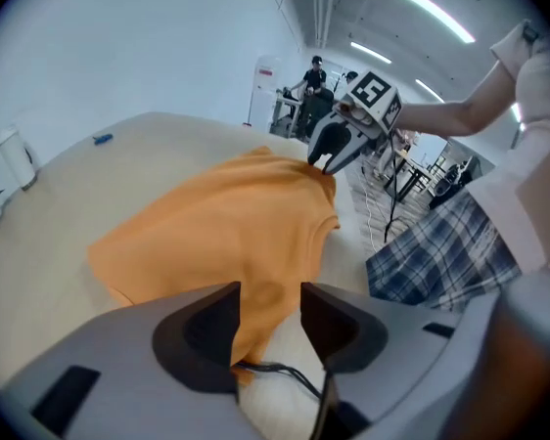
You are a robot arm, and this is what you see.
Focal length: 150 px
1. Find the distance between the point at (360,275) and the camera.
0.212 meters.
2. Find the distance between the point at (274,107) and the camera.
1.827 meters.
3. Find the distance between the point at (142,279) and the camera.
0.123 meters.
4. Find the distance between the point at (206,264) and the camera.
0.154 meters.
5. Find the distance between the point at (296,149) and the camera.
0.487 meters.
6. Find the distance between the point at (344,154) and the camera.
0.230 meters.
